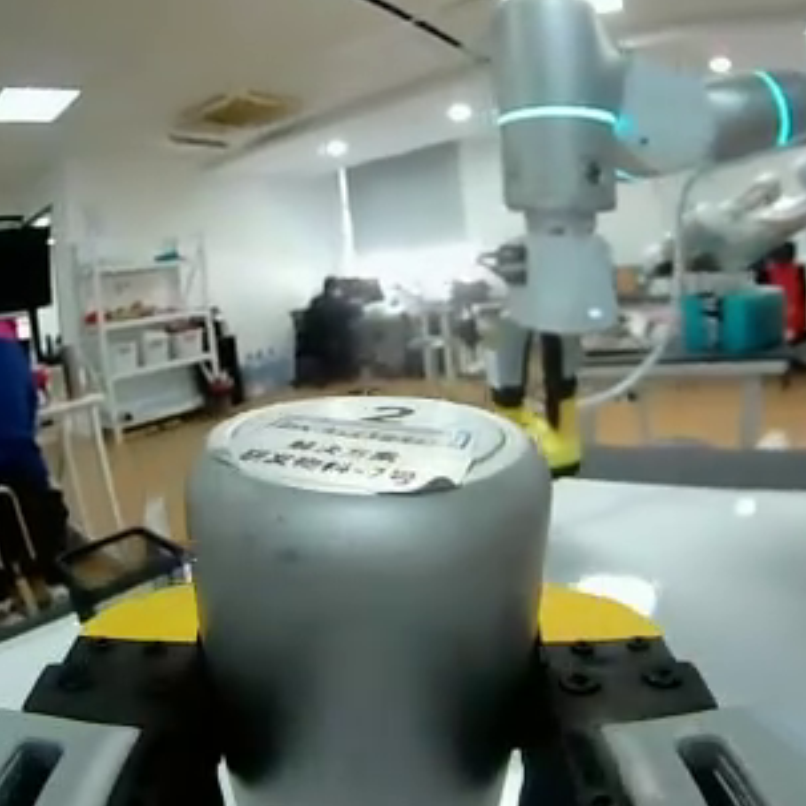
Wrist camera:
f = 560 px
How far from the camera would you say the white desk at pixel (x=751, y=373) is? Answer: Roughly 1.226 metres
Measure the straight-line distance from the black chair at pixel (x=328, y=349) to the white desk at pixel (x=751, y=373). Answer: Roughly 4.831 metres
